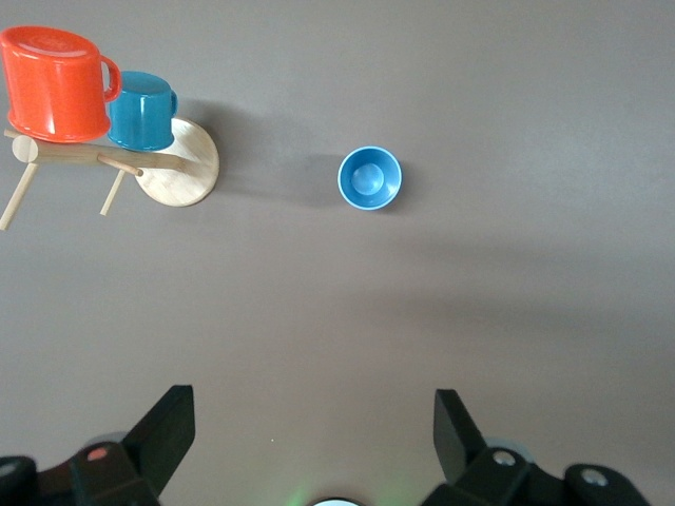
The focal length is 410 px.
- Which way should the orange mug slide to reach the nearer side edge of the photo, right or left?
= left
- If the gripper was sweeping leftward in the camera view to line up with the orange mug and stopped now, which describes its error, overshot or stopped short?
= stopped short
